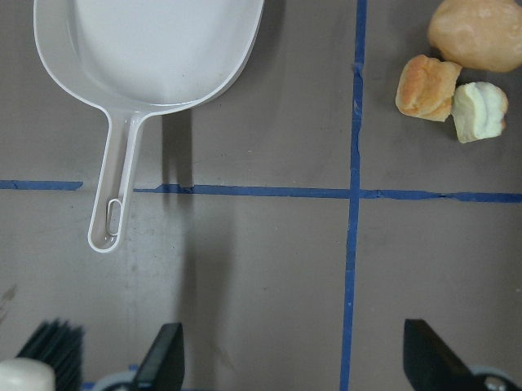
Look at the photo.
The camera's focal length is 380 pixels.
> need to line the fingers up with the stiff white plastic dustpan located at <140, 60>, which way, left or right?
left
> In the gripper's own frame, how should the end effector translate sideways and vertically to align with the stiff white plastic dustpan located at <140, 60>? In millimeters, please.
left by 122; up by 158
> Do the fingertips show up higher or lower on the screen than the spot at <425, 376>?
higher
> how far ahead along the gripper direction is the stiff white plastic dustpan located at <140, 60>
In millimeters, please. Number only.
200
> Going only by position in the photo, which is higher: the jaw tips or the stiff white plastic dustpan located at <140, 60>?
the stiff white plastic dustpan located at <140, 60>
